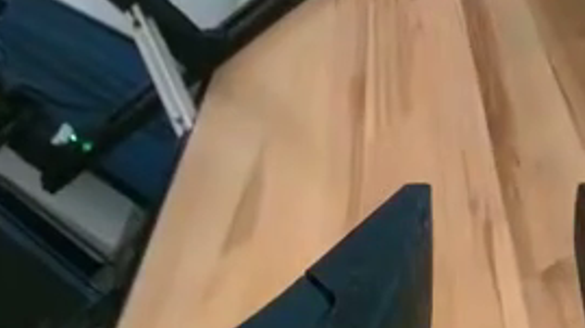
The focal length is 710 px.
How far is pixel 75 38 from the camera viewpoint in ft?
10.640

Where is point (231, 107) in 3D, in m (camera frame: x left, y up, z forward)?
(0.053, 0.054, 0.689)

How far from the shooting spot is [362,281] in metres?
0.075

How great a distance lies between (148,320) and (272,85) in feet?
0.754

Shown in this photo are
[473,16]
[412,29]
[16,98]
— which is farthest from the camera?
[16,98]

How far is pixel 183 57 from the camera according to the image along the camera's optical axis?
80.0cm

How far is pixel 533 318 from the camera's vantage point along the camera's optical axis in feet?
0.857

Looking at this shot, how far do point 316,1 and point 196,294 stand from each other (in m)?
0.350

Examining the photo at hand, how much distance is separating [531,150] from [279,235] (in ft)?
0.608

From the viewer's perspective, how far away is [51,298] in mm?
2951

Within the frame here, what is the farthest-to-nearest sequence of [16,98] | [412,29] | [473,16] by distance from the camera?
[16,98] → [412,29] → [473,16]

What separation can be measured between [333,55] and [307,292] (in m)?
0.527

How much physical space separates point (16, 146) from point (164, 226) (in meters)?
0.394

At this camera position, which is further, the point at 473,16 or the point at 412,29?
the point at 412,29

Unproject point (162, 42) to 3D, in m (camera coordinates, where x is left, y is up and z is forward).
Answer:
(0.132, 0.130, 0.776)

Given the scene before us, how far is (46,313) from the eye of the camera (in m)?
2.985

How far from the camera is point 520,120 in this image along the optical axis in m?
0.343

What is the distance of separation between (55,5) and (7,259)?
1104 millimetres

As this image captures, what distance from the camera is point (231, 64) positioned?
78.5cm

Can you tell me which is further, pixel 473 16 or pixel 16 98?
pixel 16 98

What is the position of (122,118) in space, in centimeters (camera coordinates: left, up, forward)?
(19.6, 5.8, 90.7)

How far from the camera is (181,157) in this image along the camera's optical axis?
0.696 m
